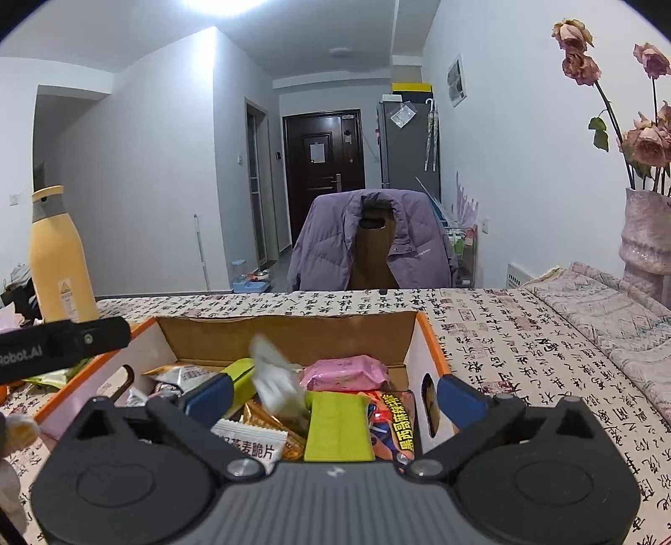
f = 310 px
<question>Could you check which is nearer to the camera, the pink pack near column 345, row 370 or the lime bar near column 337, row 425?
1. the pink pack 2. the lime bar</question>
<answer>2.</answer>
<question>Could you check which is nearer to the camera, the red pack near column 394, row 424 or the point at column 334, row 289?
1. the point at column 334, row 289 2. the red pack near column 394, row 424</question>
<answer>2.</answer>
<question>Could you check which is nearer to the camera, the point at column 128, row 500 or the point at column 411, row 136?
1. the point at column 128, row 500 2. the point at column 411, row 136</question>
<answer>1.</answer>
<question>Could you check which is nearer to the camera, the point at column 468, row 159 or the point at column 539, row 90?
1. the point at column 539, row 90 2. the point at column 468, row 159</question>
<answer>1.</answer>
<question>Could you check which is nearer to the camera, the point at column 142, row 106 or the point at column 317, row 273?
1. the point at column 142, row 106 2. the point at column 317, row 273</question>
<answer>2.</answer>
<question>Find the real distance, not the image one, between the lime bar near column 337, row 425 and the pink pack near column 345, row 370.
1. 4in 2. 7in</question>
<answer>1.</answer>
